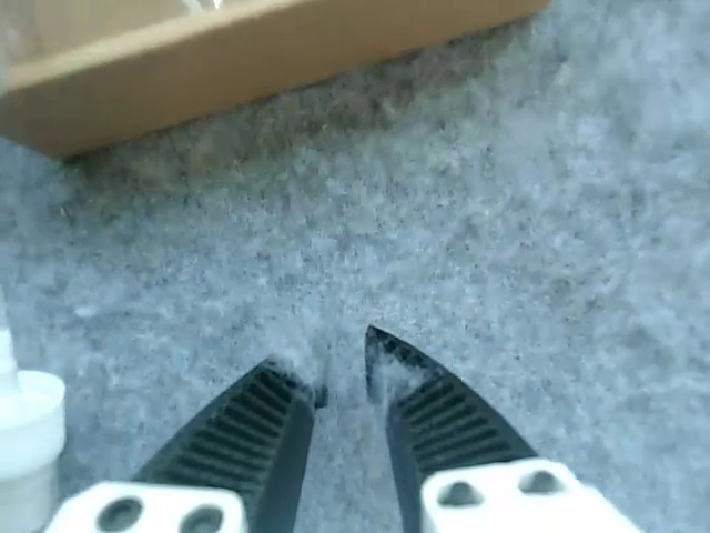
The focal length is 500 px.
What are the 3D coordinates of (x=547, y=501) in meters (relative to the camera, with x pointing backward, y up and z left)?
(-0.070, -0.033, -0.027)

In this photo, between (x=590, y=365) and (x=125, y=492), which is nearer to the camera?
(x=125, y=492)

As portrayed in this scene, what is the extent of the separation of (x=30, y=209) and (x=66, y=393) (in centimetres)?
5.3

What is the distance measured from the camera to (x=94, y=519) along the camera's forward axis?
0.070 m

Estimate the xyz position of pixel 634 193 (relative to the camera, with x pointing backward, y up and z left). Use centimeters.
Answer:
(-12.9, 1.9, -7.1)

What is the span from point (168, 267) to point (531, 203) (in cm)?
9.9

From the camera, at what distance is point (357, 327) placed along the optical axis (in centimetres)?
13.2

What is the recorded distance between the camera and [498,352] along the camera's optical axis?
0.419 feet

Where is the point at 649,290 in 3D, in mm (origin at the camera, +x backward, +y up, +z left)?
(-126, -6, -74)

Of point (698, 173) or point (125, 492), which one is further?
point (698, 173)

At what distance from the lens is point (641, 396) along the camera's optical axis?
12.3 cm

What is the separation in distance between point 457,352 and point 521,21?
0.299 feet

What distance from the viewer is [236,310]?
0.135 meters

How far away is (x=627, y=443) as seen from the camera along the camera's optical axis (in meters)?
0.123

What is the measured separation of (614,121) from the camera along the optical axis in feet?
0.431

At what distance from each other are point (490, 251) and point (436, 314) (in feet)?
0.071

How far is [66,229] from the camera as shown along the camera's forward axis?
142 mm

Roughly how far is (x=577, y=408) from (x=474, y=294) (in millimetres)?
37

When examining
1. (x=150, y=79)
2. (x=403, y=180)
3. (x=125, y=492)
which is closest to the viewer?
(x=125, y=492)

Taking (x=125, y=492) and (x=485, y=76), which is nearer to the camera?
(x=125, y=492)

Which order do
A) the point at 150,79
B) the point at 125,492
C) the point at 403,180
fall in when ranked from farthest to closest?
the point at 403,180, the point at 150,79, the point at 125,492

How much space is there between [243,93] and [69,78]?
43mm

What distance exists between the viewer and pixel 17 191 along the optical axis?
14.5 centimetres
